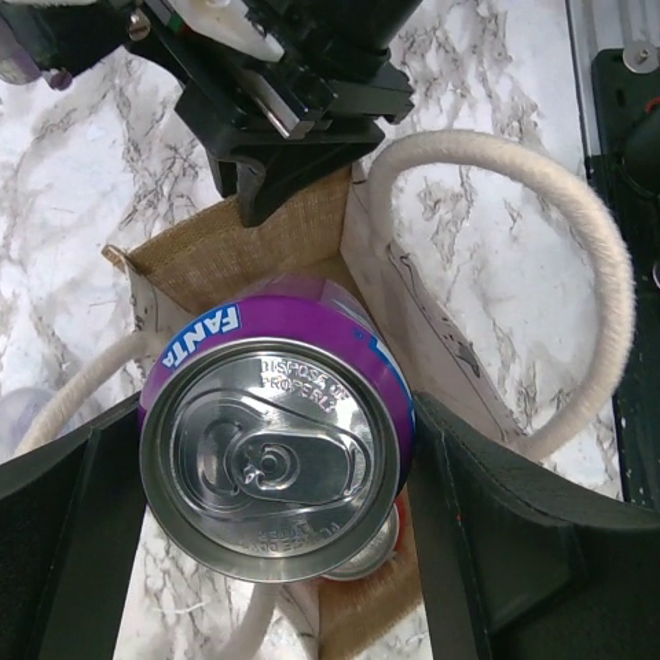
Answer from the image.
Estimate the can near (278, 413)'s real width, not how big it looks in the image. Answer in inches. Best guess: 2.4 in.
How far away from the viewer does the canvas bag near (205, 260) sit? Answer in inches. I'd say 11.7 in.
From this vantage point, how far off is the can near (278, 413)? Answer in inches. 4.4 in, roughly.
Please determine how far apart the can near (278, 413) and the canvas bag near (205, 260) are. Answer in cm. Estimated: 20.0 cm.
